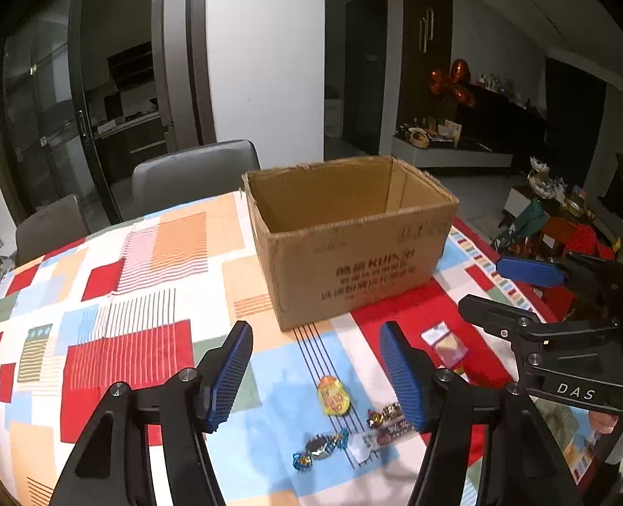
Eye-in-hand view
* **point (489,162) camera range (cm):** 243.1
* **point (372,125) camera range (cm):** 265.7
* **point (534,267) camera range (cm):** 13.3
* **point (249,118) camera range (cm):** 114.9
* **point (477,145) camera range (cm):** 235.3
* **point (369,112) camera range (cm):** 262.9
